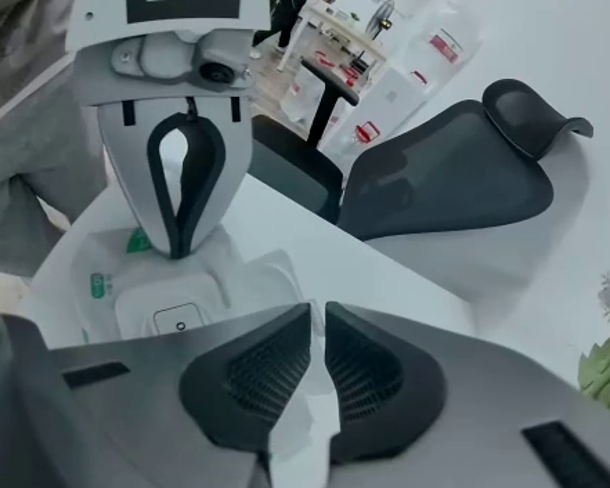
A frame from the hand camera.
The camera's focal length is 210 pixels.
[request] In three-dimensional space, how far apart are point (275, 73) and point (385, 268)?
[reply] 92 in
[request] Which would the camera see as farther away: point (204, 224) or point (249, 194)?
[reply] Point (249, 194)
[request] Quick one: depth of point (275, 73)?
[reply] 68 in
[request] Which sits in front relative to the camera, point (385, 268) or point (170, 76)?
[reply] Point (170, 76)
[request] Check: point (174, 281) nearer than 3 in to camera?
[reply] No
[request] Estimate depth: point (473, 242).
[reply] 17 in
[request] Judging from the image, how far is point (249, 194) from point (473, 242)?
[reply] 20 in
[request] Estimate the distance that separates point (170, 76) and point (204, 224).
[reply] 4 in
